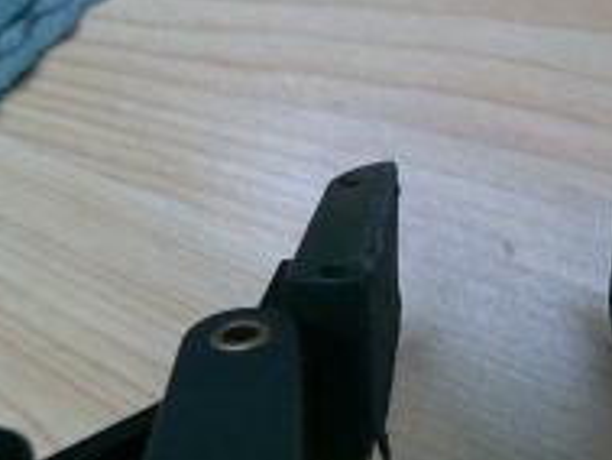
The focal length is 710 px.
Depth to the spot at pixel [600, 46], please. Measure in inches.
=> ~5.3 in
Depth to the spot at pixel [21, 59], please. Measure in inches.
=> ~6.4 in
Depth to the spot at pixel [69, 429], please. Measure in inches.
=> ~4.7 in
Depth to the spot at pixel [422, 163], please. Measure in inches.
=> ~5.1 in
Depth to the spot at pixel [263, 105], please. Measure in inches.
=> ~5.7 in
